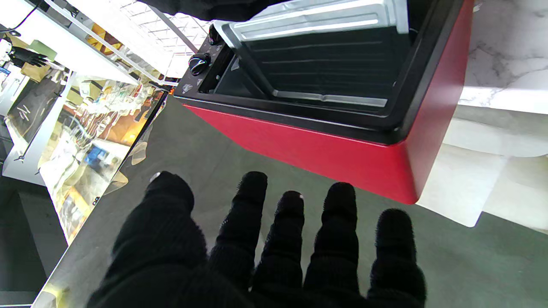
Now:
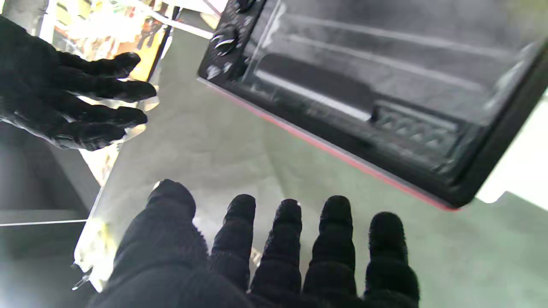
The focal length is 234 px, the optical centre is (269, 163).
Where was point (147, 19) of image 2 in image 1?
[148, 96]
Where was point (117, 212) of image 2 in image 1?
[79, 276]
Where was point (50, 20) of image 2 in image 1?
[61, 100]
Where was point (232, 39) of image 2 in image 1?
[205, 61]
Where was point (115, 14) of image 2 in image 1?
[121, 95]
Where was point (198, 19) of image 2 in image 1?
hidden
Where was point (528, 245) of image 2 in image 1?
[524, 271]
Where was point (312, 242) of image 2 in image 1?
hidden
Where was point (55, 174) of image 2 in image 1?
[23, 250]
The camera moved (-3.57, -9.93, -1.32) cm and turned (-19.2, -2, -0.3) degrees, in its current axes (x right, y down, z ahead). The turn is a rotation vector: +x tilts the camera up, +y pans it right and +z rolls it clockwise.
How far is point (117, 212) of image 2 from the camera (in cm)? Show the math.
Match in image 1: (79, 276)
Lens distortion: small
Corrected for the turn = (79, 276) rotated by (19.2, 2, 0.3) degrees = (108, 188)
Shift in y = 188 - 212 = -24 px
Pixels from centre = 188 - 163 = 25 px
Depth = (focal length * move down - pixels from centre * move ahead) / shift = (234 * (-9.93) - 25 * (-1.32)) / (-24) = (-2323.62 - (-33)) / (-24) = -2290.62 / (-24) = 95.4 cm
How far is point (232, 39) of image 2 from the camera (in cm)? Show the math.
Match in image 1: (205, 61)
Lens distortion: small
Corrected for the turn = (205, 61) rotated by (19.2, 2, 0.3) degrees = (200, -52)
Shift in y = -52 - 39 = -91 px
Pixels from centre = -52 - 163 = -215 px
Depth = (focal length * move down - pixels from centre * move ahead) / shift = (234 * (-9.93) - (-215) * (-1.32)) / (-91) = (-2323.62 - 283.8) / (-91) = -2607.42 / (-91) = 28.7 cm
